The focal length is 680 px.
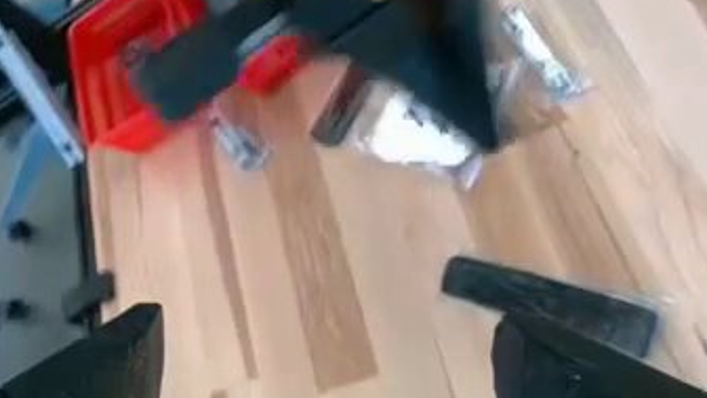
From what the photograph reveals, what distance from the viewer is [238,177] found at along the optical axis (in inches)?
21.95

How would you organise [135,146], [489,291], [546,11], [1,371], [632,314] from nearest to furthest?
[632,314] < [489,291] < [546,11] < [135,146] < [1,371]

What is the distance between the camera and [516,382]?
0.100 meters

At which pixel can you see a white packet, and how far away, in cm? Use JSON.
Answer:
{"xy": [415, 140], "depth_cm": 47.9}

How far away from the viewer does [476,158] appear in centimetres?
47.2

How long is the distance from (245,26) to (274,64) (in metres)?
0.335

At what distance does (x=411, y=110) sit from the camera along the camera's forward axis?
482 mm

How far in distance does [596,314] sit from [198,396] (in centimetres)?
28.3

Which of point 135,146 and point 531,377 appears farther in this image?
point 135,146

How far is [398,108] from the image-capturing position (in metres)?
0.491

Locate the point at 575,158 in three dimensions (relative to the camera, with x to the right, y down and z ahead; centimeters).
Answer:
(13.7, -2.5, 45.1)

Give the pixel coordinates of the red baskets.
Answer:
(167,24)

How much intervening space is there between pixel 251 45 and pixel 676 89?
1.040 feet

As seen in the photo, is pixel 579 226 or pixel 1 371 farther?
pixel 1 371

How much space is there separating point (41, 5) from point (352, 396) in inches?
19.46

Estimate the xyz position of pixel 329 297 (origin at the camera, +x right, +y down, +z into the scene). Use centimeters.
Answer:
(-1.8, 7.1, 48.7)

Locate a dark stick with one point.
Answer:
[550, 306]

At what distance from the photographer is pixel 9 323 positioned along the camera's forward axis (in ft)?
5.762

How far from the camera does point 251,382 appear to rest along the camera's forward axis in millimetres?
488

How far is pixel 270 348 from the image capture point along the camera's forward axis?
1.613ft
